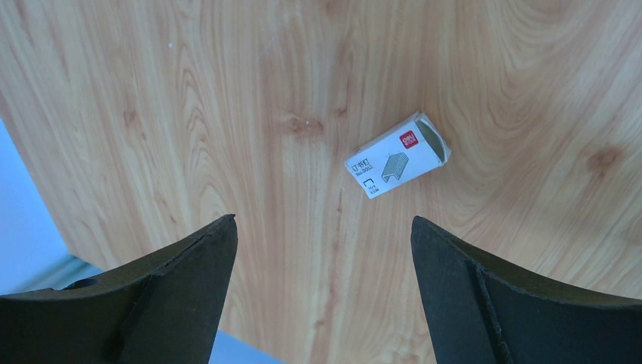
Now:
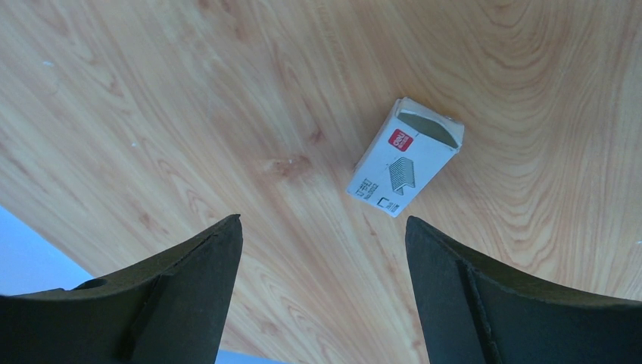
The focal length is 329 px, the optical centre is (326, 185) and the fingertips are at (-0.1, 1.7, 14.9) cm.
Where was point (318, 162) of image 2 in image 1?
[329, 133]
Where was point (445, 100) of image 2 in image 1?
[447, 127]
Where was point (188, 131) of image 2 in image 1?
[233, 58]
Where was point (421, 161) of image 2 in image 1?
[414, 161]
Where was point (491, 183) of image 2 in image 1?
[447, 203]
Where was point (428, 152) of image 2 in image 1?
[423, 156]
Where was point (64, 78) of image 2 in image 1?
out of view
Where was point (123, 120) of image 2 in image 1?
[176, 21]
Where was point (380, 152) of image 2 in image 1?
[388, 143]
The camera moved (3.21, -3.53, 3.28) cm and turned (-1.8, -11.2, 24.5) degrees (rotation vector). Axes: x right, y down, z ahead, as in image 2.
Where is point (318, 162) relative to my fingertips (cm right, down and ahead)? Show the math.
In image 1: (329, 133)
Lens distortion: small
Corrected for the turn = (329, 133) rotated by (1.8, 11.2, -24.5) degrees = (368, 112)
Parallax in x = 368 - 318 = 50 px
Pixels from centre = 368 - 326 = 42 px
Depth = (focal length * move right - pixels from centre * move ahead) / parallax = (329 * 3.21 - 42 * 3.28) / 50 = (1056.09 - 137.76) / 50 = 918.33 / 50 = 18.4 cm
Right of the camera = (x - centre x) * depth / focal length = (318 - 326) * 18.4 / 329 = -0.4 cm
Down from the camera = (y - centre y) * depth / focal length = (162 - 185) * 18.4 / 329 = -1.3 cm
From the fingertips = (right, down, depth) - fingertips = (-0.4, -1.3, 18.4) - (-0.1, 1.7, 14.9) = (-0.3, -3.0, 3.5) cm
Between the fingers? no
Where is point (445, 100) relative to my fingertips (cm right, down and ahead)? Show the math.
In image 1: (447, 127)
Lens distortion: small
Corrected for the turn = (447, 127) rotated by (1.8, 11.2, -24.5) degrees = (484, 47)
Parallax in y = 47 - 100 = -53 px
Pixels from centre = 47 - 185 = -138 px
Depth = (focal length * move down - pixels from centre * move ahead) / parallax = (329 * (-3.53) - (-138) * 3.28) / (-53) = (-1161.37 - (-452.64)) / (-53) = -708.73 / (-53) = 13.4 cm
Right of the camera = (x - centre x) * depth / focal length = (445 - 326) * 13.4 / 329 = 4.8 cm
Down from the camera = (y - centre y) * depth / focal length = (100 - 185) * 13.4 / 329 = -3.5 cm
From the fingertips = (right, down, depth) - fingertips = (4.8, -3.5, 13.4) - (-0.1, 1.7, 14.9) = (4.9, -5.2, -1.5) cm
Between the fingers? no
